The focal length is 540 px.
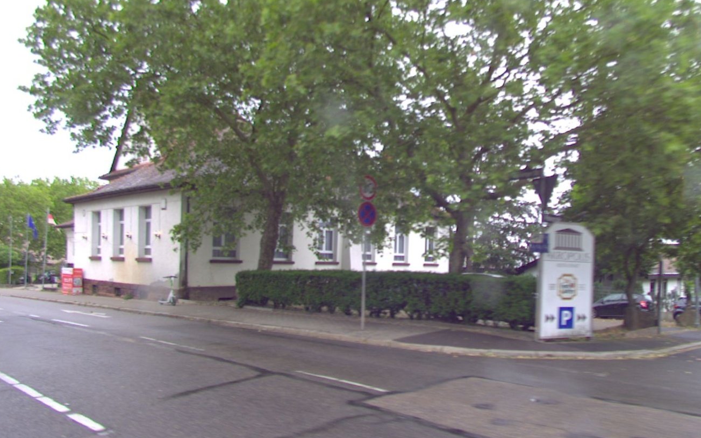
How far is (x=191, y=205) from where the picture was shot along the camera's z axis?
79.1 feet

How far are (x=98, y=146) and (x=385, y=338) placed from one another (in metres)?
10.8

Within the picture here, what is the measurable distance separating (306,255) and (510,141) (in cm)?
1937

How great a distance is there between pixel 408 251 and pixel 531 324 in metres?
22.5

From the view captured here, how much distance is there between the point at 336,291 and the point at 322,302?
2.78ft

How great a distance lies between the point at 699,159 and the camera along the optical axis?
9591 millimetres

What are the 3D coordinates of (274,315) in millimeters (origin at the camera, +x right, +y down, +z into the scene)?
(-2442, 3111, 17791)

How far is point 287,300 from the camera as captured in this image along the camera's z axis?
17.5m

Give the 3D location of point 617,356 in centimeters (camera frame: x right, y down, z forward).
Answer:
(520, 259, 986)

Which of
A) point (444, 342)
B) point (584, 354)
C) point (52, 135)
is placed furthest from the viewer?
point (52, 135)

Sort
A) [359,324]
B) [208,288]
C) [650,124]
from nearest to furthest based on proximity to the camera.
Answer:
[650,124], [359,324], [208,288]

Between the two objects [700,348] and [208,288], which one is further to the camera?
[208,288]

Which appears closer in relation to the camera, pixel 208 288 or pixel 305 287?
pixel 305 287

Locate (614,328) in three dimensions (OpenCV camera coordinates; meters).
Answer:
(7.35, 2.95, 14.15)

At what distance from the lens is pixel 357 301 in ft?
49.1

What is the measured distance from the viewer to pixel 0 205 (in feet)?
181

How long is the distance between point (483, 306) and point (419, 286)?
215cm

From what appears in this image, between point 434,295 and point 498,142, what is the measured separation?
4.72 meters

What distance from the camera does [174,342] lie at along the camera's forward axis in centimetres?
1180

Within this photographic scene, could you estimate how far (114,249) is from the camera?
94.9ft

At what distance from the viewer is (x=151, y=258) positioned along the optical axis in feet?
83.7

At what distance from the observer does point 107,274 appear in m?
29.3

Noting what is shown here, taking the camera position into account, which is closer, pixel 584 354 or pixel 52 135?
pixel 584 354
